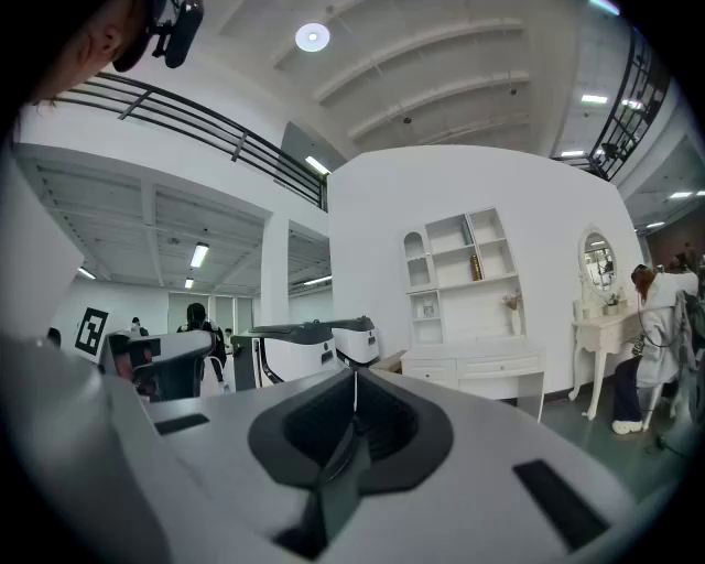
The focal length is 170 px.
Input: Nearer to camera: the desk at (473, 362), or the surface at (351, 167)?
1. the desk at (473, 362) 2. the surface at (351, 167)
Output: 1
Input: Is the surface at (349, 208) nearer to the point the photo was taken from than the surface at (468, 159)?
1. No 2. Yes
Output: 1
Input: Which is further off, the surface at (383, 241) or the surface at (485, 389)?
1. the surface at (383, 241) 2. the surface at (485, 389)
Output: 1
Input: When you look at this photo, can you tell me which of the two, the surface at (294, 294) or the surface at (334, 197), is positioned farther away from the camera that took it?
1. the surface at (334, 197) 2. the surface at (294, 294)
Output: 2
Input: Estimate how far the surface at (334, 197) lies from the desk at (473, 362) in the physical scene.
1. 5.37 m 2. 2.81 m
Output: 2
